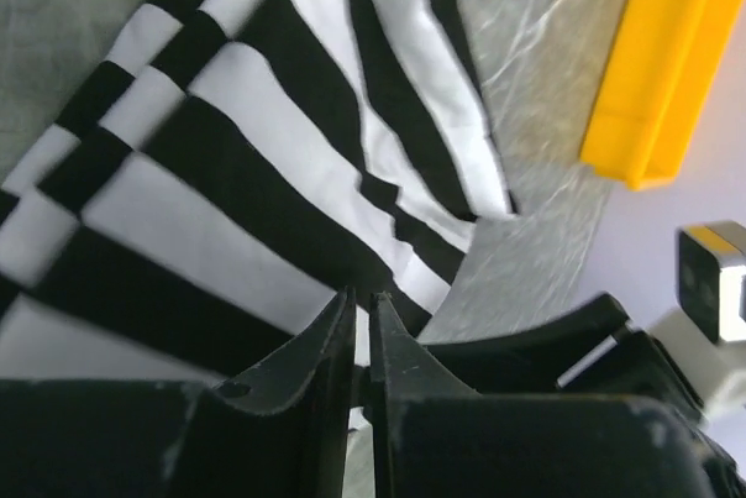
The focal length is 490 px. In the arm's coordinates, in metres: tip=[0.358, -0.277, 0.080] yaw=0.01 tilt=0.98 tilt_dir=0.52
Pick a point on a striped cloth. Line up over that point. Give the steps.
Striped cloth: at (315, 48)
Spot straight below the gripper: (238, 245)
Offset right in the image ≈ 0.018 m
Offset up in the image ≈ 0.071 m
Image right, in the arm's axes = (cos(yaw), sin(yaw)) = (cos(0.01), sin(0.01)) = (1.000, 0.010)
Image up, in the arm's axes = (-sin(yaw), cos(yaw)) = (-0.010, 1.000)
Move = offset right × image right + offset up × image up = 0.018 × (1.000, 0.010) + 0.071 × (-0.010, 1.000) = (0.017, 0.071) m
Goal = tip + move = (0.358, -0.277) + (0.017, 0.071) = (0.375, -0.206) m
Distance to move = √(0.017² + 0.071²) = 0.073 m
Lined up to begin with (within 0.02 m)? 0.073 ≥ 0.02, so no
